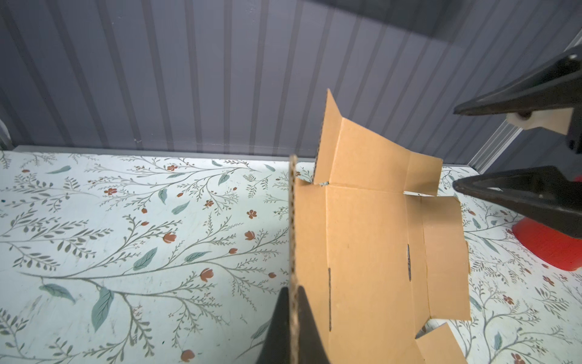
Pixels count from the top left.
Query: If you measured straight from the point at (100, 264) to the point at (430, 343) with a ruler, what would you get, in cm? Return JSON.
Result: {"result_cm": 37.1}
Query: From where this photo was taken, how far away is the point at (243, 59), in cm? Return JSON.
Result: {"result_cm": 36.7}
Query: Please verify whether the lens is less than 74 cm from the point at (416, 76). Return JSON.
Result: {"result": true}
